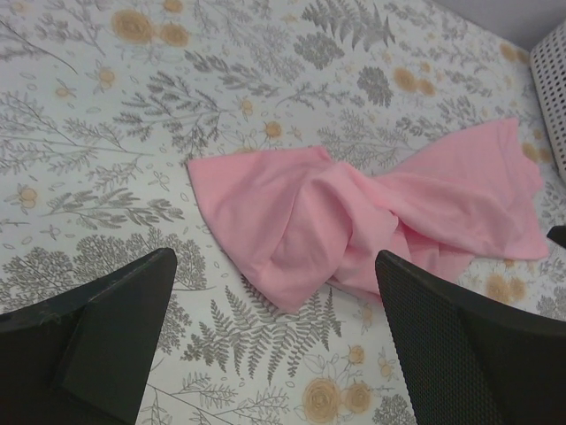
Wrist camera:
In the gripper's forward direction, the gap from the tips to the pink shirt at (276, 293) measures 2.5 in.
